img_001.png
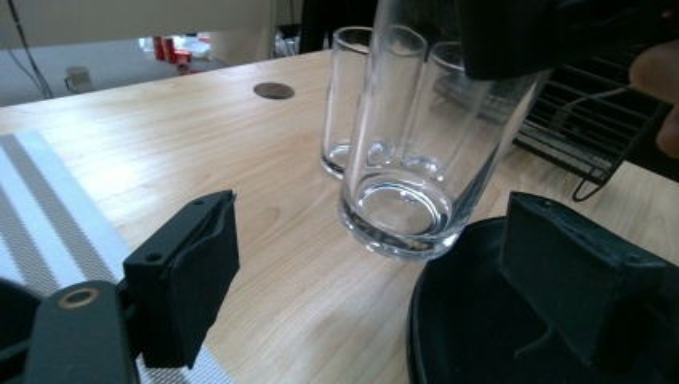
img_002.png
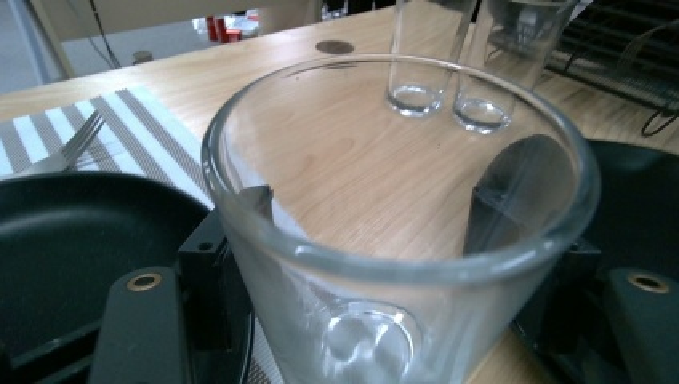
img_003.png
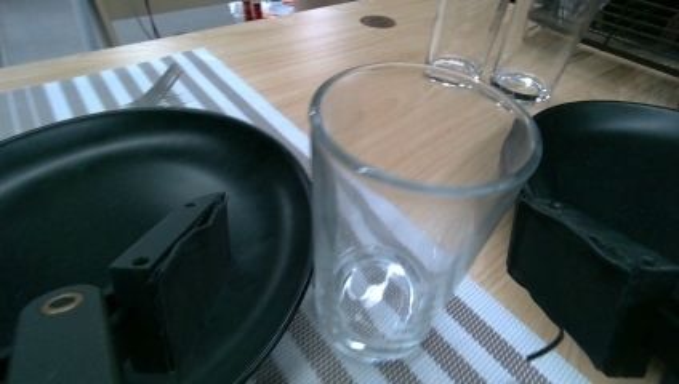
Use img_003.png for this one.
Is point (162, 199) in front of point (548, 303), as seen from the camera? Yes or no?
no
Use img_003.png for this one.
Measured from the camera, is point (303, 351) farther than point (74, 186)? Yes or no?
no
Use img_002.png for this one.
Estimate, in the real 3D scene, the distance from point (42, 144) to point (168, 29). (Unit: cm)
231.8 cm
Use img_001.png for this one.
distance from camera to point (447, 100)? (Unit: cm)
11.1 cm
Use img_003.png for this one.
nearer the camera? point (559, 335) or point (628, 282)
point (628, 282)
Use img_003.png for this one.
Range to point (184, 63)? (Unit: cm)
35.0 cm
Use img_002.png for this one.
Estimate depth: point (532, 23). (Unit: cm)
23.4 cm
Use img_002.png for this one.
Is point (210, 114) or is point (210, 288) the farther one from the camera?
point (210, 114)
